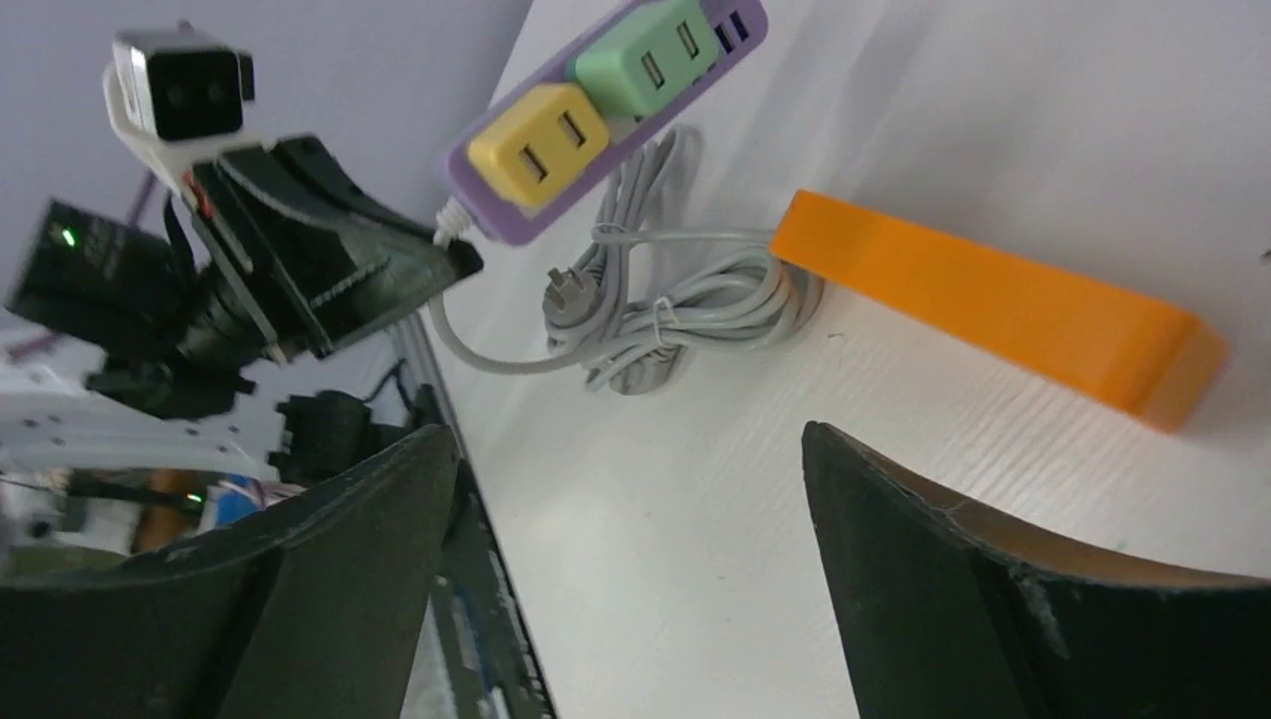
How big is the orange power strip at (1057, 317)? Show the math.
Real size ≈ 15.4 cm
Endpoints: (793, 199), (1207, 385)
Size in pixels = √((1207 - 793)² + (385 - 199)²) = 454 px
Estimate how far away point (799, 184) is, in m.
0.347
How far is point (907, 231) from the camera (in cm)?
23.3
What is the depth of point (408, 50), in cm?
73.5
